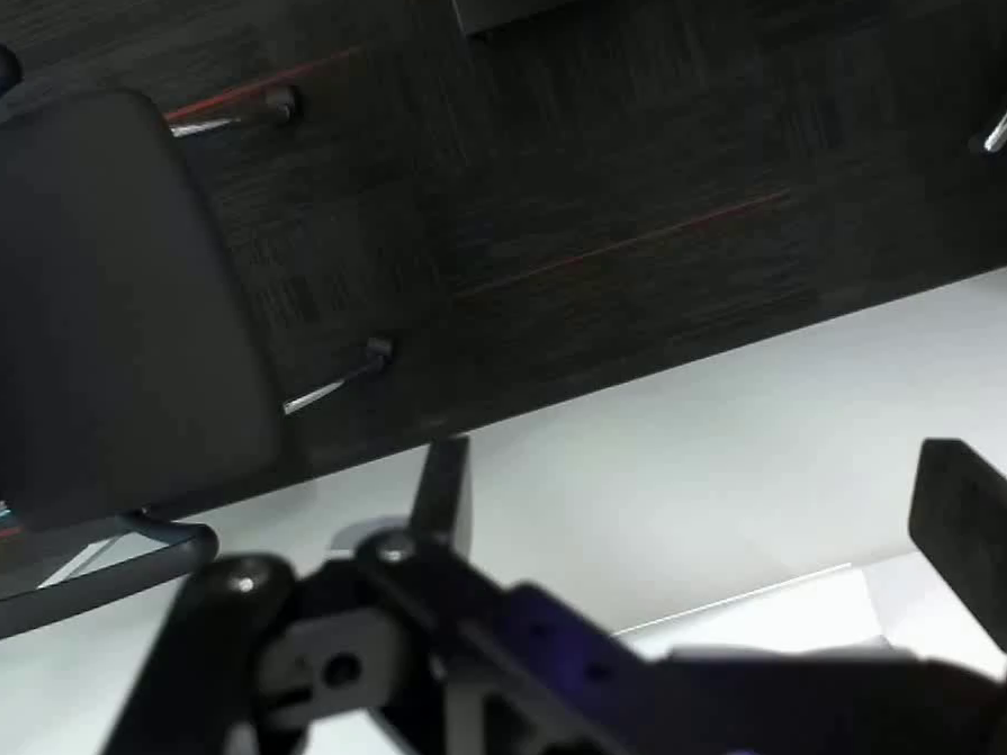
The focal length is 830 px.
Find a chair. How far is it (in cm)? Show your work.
Pixel: (80, 320)
Edges: (56, 104), (56, 620)
Span in the image = 620 − 104 = 516 px
Real span ≈ 62.9 cm
Depth = focal length × real span / span in the image = 830 × 62.9 / 516 = 101.2 cm
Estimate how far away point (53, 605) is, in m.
1.020
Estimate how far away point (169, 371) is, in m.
1.046
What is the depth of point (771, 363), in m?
1.198
